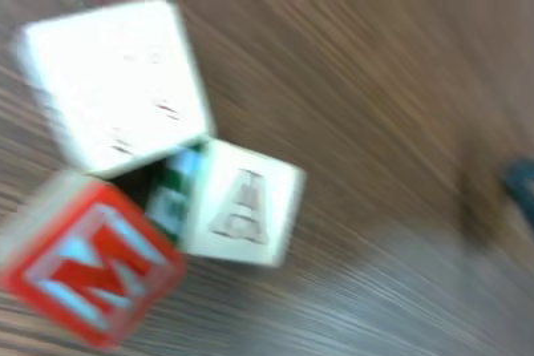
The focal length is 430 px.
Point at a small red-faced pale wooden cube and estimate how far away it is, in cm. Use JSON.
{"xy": [84, 261], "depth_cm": 9.3}
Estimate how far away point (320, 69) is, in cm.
15.3
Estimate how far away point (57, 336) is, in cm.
12.4
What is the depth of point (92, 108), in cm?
8.8
